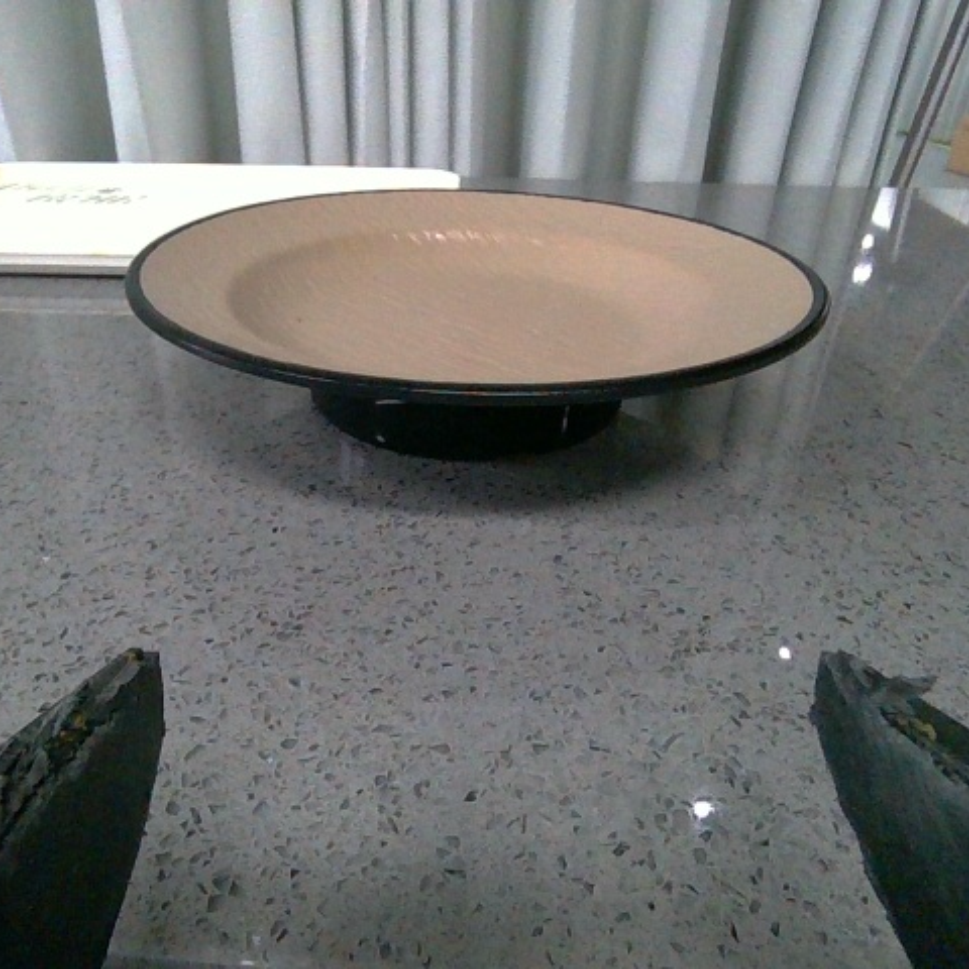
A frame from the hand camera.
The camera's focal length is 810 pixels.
Q: Along the gripper's pointing direction, would the round dark plate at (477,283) lie beyond a 0.64 m advance?
A: No
Q: Operator check: the round dark plate left or right of TCP?
A: Right
